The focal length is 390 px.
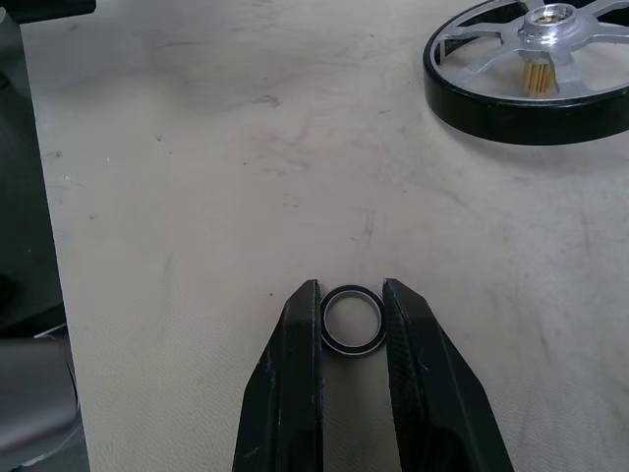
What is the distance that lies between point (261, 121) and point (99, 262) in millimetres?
78

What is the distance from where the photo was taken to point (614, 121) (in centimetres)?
10.5

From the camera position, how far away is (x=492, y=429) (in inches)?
2.40

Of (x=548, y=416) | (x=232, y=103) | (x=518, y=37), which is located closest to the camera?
(x=548, y=416)

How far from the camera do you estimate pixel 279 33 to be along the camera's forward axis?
18.9 cm

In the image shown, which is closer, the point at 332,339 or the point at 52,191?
the point at 332,339

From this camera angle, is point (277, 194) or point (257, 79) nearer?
point (277, 194)

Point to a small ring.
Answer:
(353, 319)

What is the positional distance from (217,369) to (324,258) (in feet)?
0.139

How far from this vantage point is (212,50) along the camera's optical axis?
0.187m

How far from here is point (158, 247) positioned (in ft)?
0.398

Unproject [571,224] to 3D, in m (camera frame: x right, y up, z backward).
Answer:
(0.075, 0.003, -0.109)

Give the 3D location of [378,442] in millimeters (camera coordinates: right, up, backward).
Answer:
(15, -47, -85)

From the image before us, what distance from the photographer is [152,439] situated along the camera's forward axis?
3.51 inches

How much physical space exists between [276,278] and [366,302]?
28 mm

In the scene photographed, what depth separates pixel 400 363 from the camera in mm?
76

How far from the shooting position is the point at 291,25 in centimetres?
19.3

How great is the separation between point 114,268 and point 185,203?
3.1 centimetres
